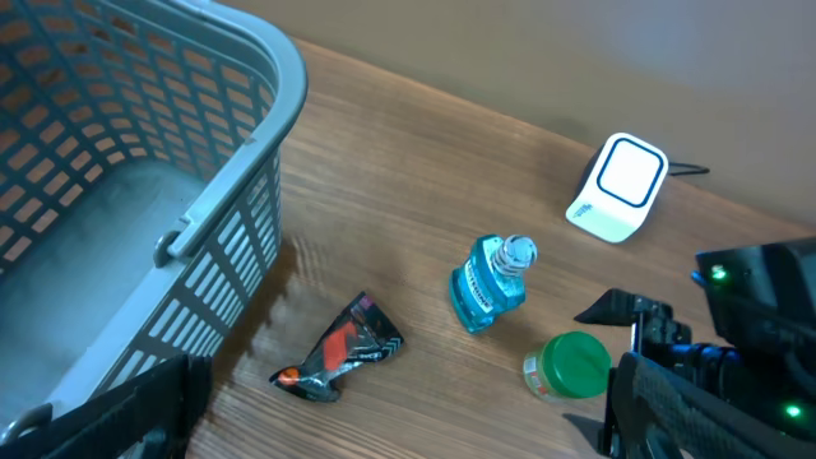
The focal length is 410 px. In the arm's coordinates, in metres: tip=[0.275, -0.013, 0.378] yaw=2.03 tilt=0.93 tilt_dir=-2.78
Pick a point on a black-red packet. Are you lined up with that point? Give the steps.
Black-red packet: pixel (361, 339)
Where the gripper would land if lowered vertically: (354, 423)
Gap right in the image ≈ 0.001 m
Gap up in the image ≈ 0.086 m
Image right, in the arm's axes = (cos(yaw), sin(yaw)) = (cos(2.03), sin(2.03)) = (-0.443, 0.896)
Image up, in the arm's axes = (-sin(yaw), cos(yaw)) = (-0.896, -0.443)
Move = gap right * image right + gap up * image up = 0.001 * (-0.443, 0.896) + 0.086 * (-0.896, -0.443) = (-0.077, -0.037) m
Goal = tip + move = (0.275, -0.013) + (-0.077, -0.037) = (0.198, -0.050) m
Distance to move = sqrt((-0.077)^2 + (-0.037)^2) = 0.085 m
Lined up (within 0.02 m)? 0.085 >= 0.02, so no
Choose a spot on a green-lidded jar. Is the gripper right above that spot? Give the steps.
Green-lidded jar: pixel (568, 367)
Where the gripper would land if lowered vertically: (354, 423)
Gap right in the image ≈ 0.209 m
Gap up in the image ≈ 0.053 m
Image right, in the arm's axes = (cos(yaw), sin(yaw)) = (cos(2.03), sin(2.03)) = (-0.443, 0.896)
Image up, in the arm's axes = (-sin(yaw), cos(yaw)) = (-0.896, -0.443)
Move = gap right * image right + gap up * image up = 0.209 * (-0.443, 0.896) + 0.053 * (-0.896, -0.443) = (-0.140, 0.164) m
Goal = tip + move = (0.275, -0.013) + (-0.140, 0.164) = (0.135, 0.151) m
Distance to move = sqrt((-0.140)^2 + 0.164^2) = 0.216 m
Lined up (within 0.02 m)? 0.216 >= 0.02, so no
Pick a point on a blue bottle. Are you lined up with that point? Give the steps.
Blue bottle: pixel (488, 293)
Where the gripper would land if lowered vertically: (354, 423)
Gap right in the image ≈ 0.121 m
Gap up in the image ≈ 0.115 m
Image right, in the arm's axes = (cos(yaw), sin(yaw)) = (cos(2.03), sin(2.03)) = (-0.443, 0.896)
Image up, in the arm's axes = (-sin(yaw), cos(yaw)) = (-0.896, -0.443)
Move = gap right * image right + gap up * image up = 0.121 * (-0.443, 0.896) + 0.115 * (-0.896, -0.443) = (-0.157, 0.057) m
Goal = tip + move = (0.275, -0.013) + (-0.157, 0.057) = (0.118, 0.044) m
Distance to move = sqrt((-0.157)^2 + 0.057^2) = 0.167 m
Lined up (within 0.02 m)? 0.167 >= 0.02, so no
